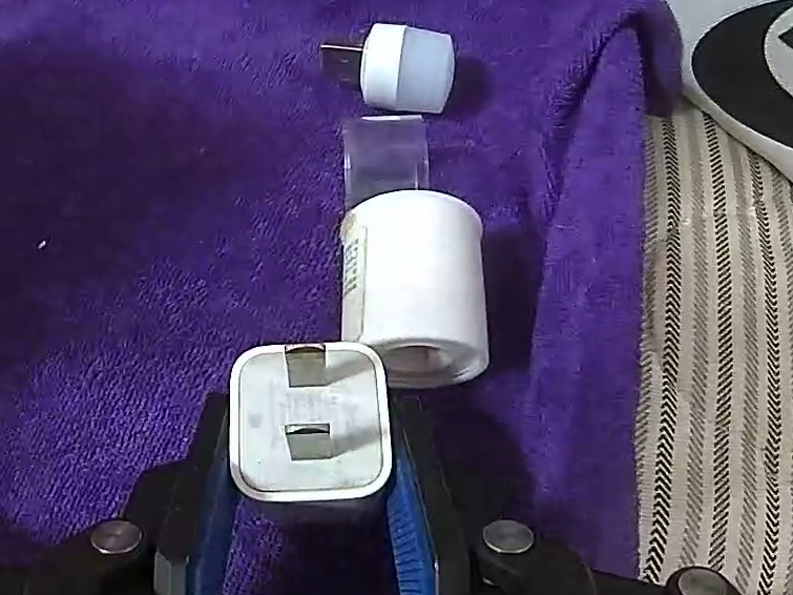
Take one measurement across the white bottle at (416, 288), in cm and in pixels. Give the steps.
Actual size ≈ 2.7 cm
Endpoints: (343, 292), (485, 286)
Size in pixels = sqrt((485 - 343)^2 + (292 - 286)^2) = 142 px
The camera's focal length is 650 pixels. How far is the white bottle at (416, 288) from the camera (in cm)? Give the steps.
Distance = focal length * actual size / size in pixels = 650 * 2.7 / 142 = 12.4 cm
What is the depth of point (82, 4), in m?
0.209
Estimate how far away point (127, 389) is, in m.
0.135
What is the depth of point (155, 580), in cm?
7.3
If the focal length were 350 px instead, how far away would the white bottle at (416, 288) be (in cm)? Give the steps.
Distance = focal length * actual size / size in pixels = 350 * 2.7 / 142 = 6.7 cm
